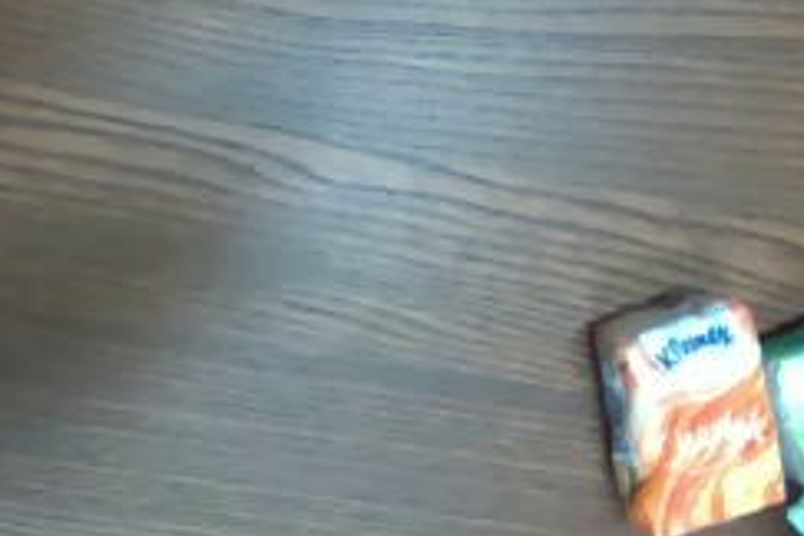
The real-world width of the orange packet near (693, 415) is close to 2 inches.
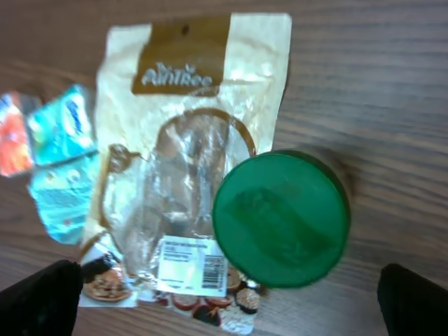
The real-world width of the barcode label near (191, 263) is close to 2 inches.
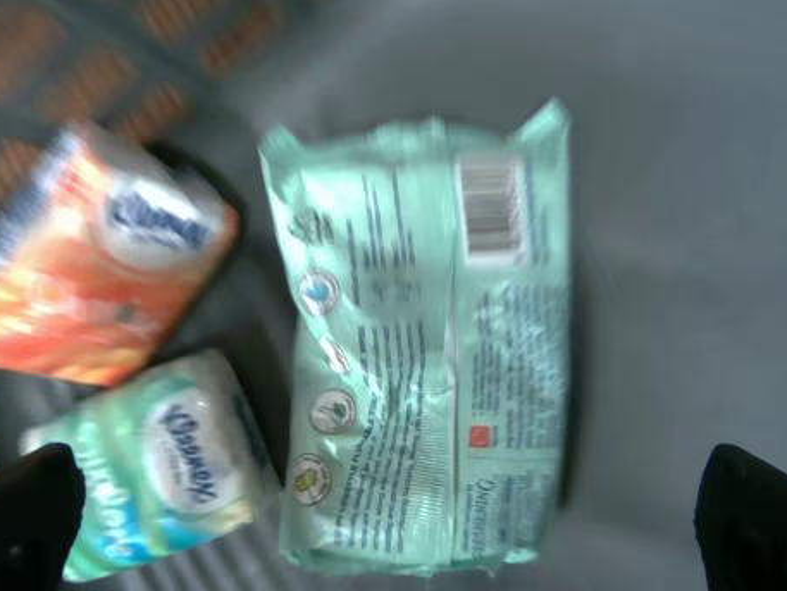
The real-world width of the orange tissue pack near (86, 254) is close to 2 inches.
